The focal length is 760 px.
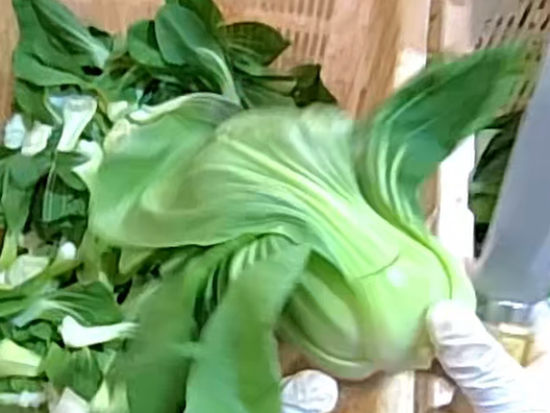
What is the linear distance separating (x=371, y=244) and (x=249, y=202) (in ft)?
0.161

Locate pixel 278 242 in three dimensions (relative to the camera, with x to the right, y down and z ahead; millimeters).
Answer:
(0, 14, 289)

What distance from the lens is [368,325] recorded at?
298 mm

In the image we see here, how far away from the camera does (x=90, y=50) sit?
2.884ft

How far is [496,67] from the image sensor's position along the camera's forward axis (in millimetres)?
337

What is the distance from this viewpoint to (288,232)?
0.293 metres

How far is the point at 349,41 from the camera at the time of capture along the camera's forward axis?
896 millimetres

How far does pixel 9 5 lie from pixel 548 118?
682mm

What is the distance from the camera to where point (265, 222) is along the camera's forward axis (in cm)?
29.4

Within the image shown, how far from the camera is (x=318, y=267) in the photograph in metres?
0.299

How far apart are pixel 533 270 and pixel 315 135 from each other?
104 millimetres

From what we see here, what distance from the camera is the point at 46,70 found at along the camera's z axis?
0.885m

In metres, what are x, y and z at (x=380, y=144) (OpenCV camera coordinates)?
(0.042, -0.025, 0.335)

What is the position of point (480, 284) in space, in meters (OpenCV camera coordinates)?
(0.083, 0.034, 0.331)

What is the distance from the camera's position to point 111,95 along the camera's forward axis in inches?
34.05
